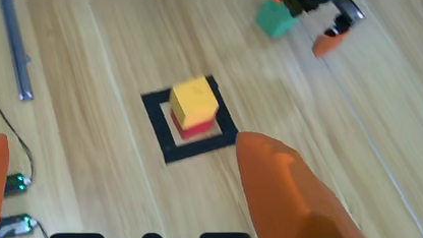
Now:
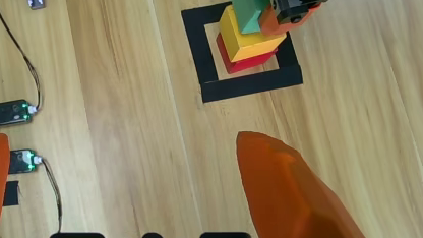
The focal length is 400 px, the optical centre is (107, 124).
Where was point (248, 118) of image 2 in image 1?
[203, 173]
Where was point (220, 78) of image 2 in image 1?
[177, 144]
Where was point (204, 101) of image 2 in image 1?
[166, 162]
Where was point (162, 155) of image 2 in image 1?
[137, 209]
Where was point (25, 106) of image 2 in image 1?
[21, 178]
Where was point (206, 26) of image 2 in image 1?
[161, 105]
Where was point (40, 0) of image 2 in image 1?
[29, 95]
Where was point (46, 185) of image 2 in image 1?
out of view
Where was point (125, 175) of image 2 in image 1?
[108, 229]
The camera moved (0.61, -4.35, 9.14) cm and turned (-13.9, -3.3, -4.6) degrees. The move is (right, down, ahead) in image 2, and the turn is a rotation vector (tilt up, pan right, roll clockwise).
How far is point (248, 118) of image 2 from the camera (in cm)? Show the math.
Match in image 1: (203, 173)
Lens distortion: small
Corrected for the turn = (203, 173) rotated by (13.9, 3.3, 4.6) degrees = (227, 84)
Shift in y = 84 - 118 = -34 px
Pixels from centre = 84 - 124 = -40 px
Depth = (focal length * move down - pixels from centre * move ahead) / shift = (400 * (-4.35) - (-40) * 9.14) / (-34) = (-1740 - (-365.6)) / (-34) = -1374.4 / (-34) = 40.4 cm
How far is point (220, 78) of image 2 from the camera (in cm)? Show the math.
Match in image 1: (177, 144)
Lens distortion: small
Corrected for the turn = (177, 144) rotated by (13.9, 3.3, 4.6) degrees = (205, 52)
Shift in y = 52 - 78 = -26 px
Pixels from centre = 52 - 124 = -72 px
Depth = (focal length * move down - pixels from centre * move ahead) / shift = (400 * (-4.35) - (-72) * 9.14) / (-26) = (-1740 - (-658.08)) / (-26) = -1081.92 / (-26) = 41.6 cm
